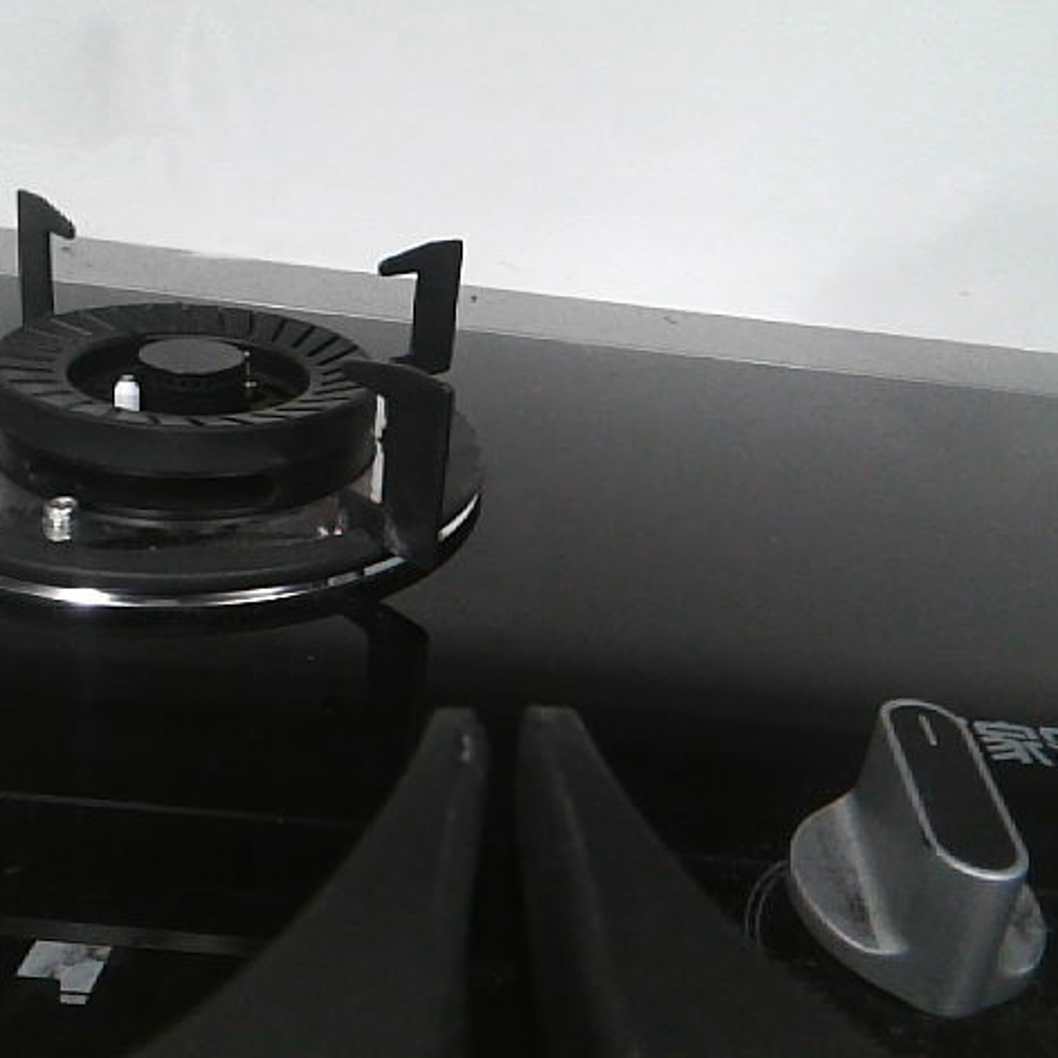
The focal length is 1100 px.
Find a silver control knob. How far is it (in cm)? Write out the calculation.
Position in the image: (906, 872)
Edges: (862, 977), (995, 787)
Size in the image = sqrt((995 - 862)^2 + (977 - 787)^2) = 232 px
Actual size: about 3.9 cm
Depth = focal length * actual size / size in the image = 1100 * 3.9 / 232 = 18.5 cm
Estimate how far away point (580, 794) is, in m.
0.089
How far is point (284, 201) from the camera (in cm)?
56.0
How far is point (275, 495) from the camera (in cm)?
29.6
